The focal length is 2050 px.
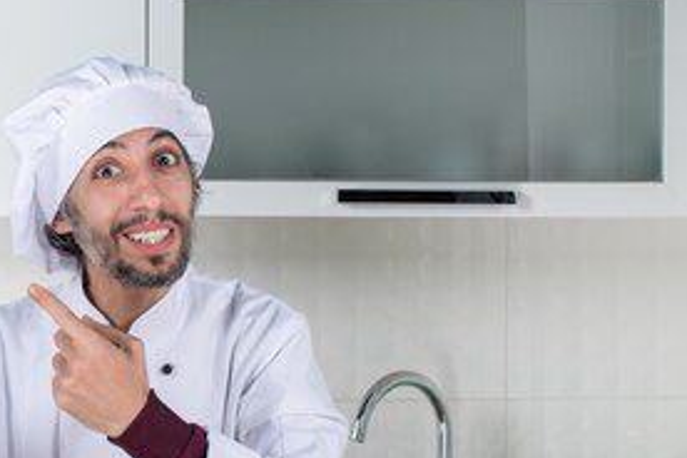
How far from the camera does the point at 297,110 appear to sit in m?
3.07

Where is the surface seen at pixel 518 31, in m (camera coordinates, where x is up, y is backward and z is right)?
(0.30, -3.10, 0.26)

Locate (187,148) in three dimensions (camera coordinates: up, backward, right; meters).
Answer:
(0.10, -2.54, -0.19)

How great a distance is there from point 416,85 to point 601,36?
0.94 ft

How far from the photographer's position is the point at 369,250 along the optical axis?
3.44 metres

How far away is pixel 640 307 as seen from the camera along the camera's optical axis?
3501 millimetres

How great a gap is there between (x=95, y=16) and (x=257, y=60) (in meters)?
0.25

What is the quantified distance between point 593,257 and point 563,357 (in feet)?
0.57

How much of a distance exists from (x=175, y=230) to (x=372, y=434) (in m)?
1.21

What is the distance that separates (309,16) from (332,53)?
2.6 inches

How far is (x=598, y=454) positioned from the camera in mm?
3489

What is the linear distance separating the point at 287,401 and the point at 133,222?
11.3 inches

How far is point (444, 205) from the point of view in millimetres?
3042

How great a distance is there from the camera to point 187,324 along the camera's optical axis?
2534mm

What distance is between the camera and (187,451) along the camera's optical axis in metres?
1.99

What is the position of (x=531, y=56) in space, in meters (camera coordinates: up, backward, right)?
(0.26, -3.11, 0.28)

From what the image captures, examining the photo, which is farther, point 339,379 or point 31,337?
point 339,379

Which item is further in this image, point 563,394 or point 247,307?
point 563,394

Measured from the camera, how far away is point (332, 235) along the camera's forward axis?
11.3ft

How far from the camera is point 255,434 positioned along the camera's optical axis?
2.45 m

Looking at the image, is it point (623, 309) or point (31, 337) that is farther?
point (623, 309)
